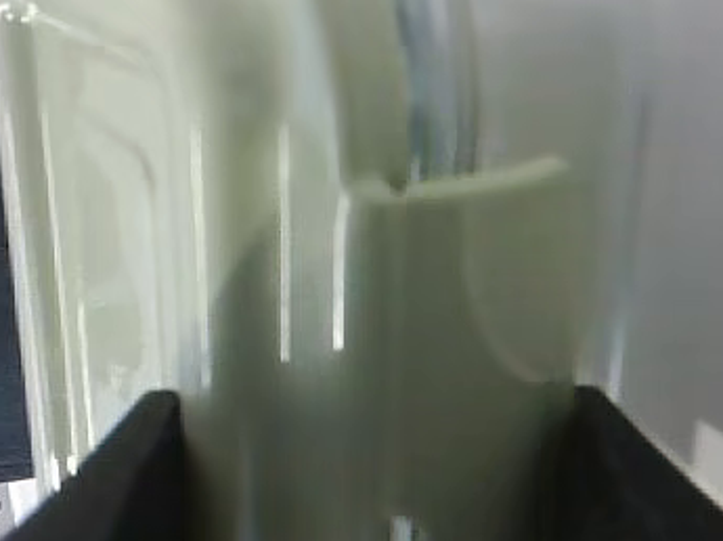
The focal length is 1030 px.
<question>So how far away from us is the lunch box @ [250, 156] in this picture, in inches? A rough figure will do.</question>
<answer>~4 inches</answer>
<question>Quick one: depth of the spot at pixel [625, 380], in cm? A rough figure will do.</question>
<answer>~14 centimetres</answer>
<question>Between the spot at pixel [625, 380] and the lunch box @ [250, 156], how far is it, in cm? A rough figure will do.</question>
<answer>~8 centimetres</answer>
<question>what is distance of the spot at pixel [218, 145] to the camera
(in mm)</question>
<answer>~92 millimetres</answer>
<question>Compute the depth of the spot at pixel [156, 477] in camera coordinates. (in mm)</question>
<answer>~102 millimetres</answer>
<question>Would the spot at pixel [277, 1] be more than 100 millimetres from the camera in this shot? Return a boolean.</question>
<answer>False</answer>
